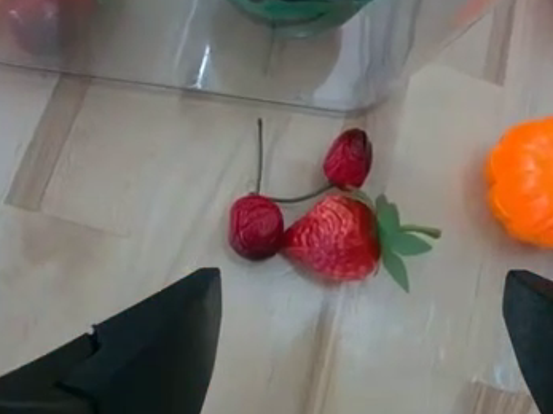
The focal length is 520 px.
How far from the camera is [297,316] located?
7.47 inches

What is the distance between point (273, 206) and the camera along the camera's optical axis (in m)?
0.19

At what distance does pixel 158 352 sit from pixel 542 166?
161 millimetres

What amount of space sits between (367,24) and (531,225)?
109 mm

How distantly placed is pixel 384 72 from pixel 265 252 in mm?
95

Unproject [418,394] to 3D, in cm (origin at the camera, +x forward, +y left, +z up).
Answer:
(18.9, -5.3, -7.0)

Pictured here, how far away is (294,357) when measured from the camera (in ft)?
0.61

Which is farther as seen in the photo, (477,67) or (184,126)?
(477,67)

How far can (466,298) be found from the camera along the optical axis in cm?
20.0

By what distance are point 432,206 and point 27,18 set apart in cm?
16.6

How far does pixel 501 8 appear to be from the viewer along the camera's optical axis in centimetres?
23.4

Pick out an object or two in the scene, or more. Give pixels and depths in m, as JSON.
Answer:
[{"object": "strawberry", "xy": [338, 238], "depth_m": 0.174}, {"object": "container wall", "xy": [284, 61], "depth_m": 0.212}]

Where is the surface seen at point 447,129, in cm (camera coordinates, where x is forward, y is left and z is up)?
(21.5, -7.3, 3.3)

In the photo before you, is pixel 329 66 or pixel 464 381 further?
pixel 329 66

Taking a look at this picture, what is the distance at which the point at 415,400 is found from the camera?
0.19 m

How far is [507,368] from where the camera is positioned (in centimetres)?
19.5

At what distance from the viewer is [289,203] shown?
19.9cm
